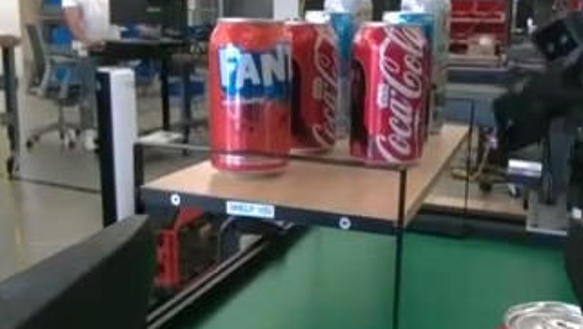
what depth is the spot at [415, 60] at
About 495 mm.
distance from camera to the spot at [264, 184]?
About 445 mm.
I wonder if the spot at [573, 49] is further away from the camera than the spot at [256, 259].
Nope.
